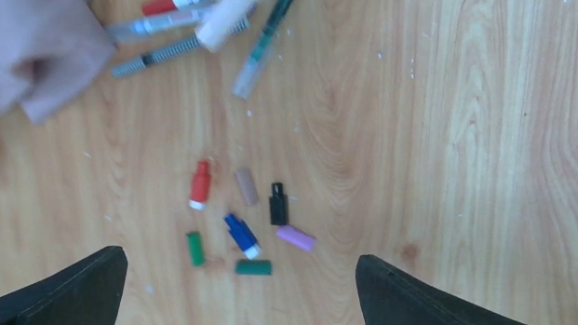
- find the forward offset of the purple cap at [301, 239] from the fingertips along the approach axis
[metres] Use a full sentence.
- The gripper's remaining advance to be level with the purple cap at [301, 239] is 0.105 metres.
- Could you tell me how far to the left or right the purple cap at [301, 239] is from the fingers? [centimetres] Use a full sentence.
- The TCP must translate sideways to align with the purple cap at [301, 239], by 4.6 centimetres right.
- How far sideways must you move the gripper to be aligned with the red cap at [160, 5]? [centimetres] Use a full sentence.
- Compared with the fingertips, the red cap at [160, 5] sits off to the side by 6.7 centimetres left.
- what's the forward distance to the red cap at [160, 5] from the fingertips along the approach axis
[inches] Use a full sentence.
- To be level with the red cap at [160, 5], the gripper must still advance 9.6 inches.
